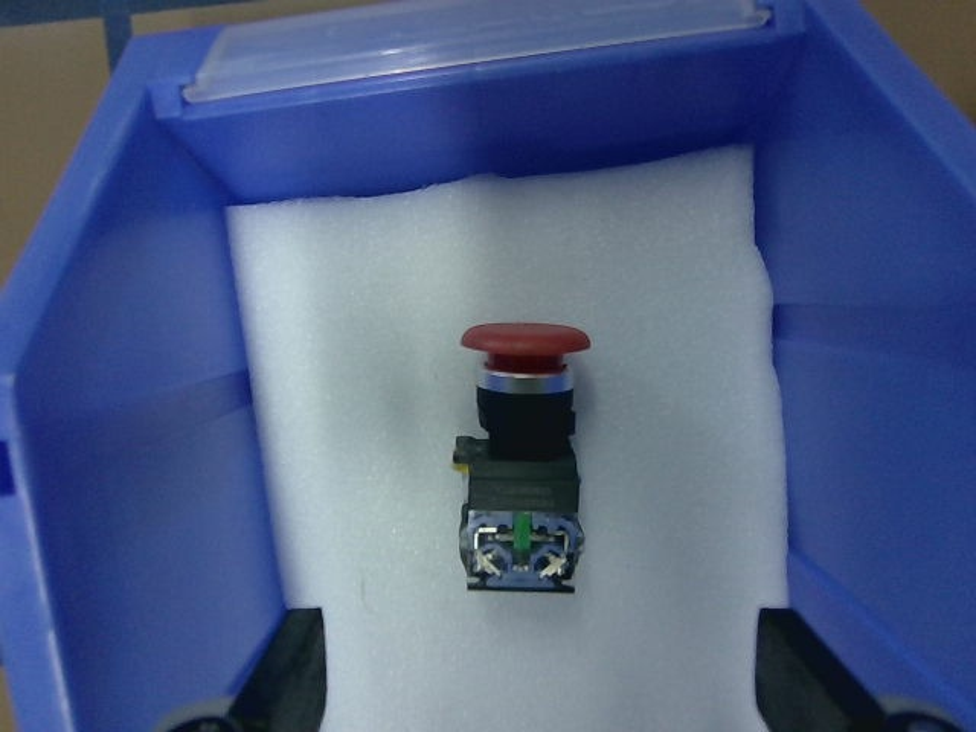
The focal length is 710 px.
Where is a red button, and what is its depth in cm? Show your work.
Pixel: (516, 346)
Opposite edges: (471, 348), (587, 348)
Size in the image = 587 - 471 = 116 px
Physical size: about 3.3 cm
Depth = focal length * physical size / size in the image = 710 * 3.3 / 116 = 20.2 cm
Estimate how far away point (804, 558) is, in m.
0.225
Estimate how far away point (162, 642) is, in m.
0.165
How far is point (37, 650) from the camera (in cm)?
13.0
